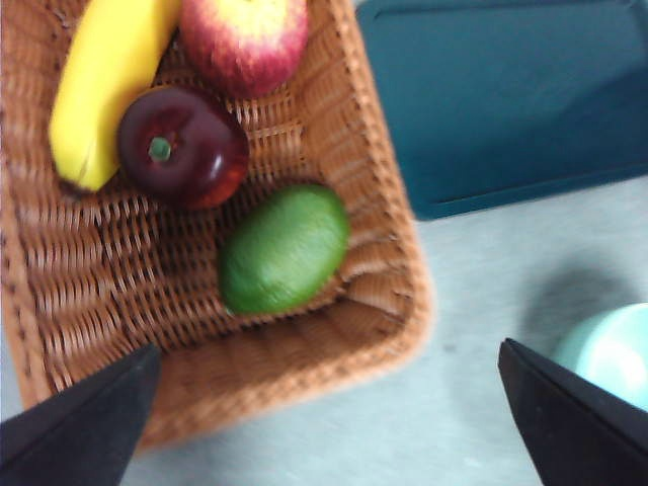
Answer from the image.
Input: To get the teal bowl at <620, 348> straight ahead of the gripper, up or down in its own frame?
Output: Down.
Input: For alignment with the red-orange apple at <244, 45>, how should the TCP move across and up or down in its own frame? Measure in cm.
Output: Left: 4.6 centimetres; up: 8.3 centimetres.
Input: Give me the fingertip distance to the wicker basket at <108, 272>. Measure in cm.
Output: Approximately 18.6 centimetres.
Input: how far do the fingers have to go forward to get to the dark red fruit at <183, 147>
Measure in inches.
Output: Approximately 4.7 inches.
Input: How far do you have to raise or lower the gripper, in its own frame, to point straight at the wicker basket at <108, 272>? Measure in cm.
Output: Down: 3.6 centimetres.
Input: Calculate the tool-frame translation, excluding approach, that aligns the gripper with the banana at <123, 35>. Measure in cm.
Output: Left: 11.0 centimetres; up: 8.8 centimetres.
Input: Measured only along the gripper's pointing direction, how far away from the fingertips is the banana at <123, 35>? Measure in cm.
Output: Approximately 15.9 centimetres.
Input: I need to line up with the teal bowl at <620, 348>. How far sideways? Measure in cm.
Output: Right: 20.8 centimetres.
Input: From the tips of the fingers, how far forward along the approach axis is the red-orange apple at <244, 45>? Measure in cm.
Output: Approximately 15.4 centimetres.
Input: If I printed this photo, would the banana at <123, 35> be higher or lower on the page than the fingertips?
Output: Higher.
